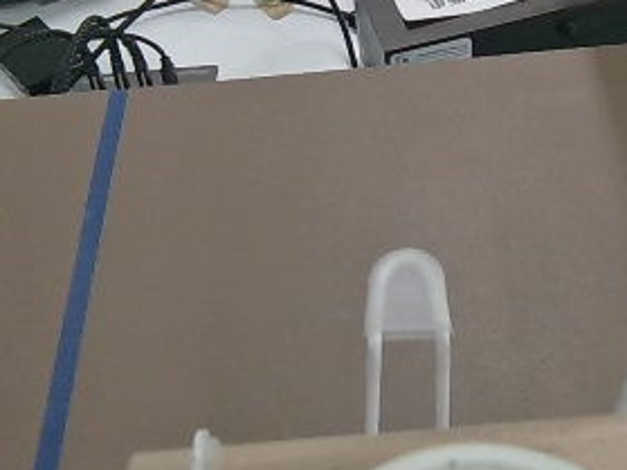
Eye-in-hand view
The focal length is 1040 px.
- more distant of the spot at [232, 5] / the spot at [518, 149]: The spot at [232, 5].
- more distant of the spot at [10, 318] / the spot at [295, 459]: The spot at [10, 318].
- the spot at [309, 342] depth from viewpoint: 43.7 centimetres.
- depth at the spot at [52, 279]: 47.5 centimetres.
